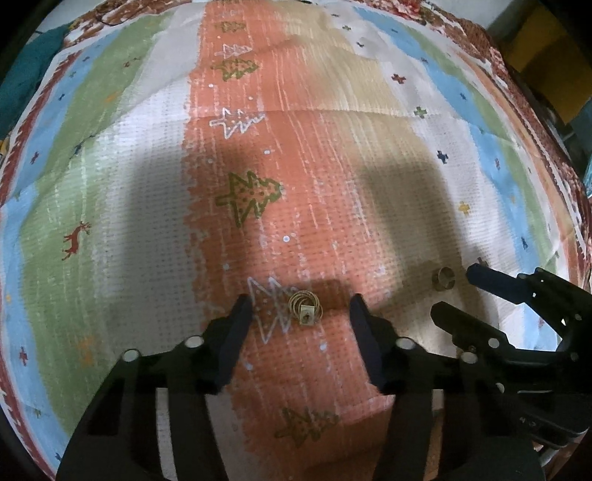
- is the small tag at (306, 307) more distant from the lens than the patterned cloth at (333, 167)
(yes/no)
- no
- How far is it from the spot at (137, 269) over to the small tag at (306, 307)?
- That's roughly 0.107 metres.
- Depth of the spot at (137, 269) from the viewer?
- Estimated at 0.113 metres.
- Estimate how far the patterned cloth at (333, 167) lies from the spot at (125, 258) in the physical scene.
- About 0.155 metres.
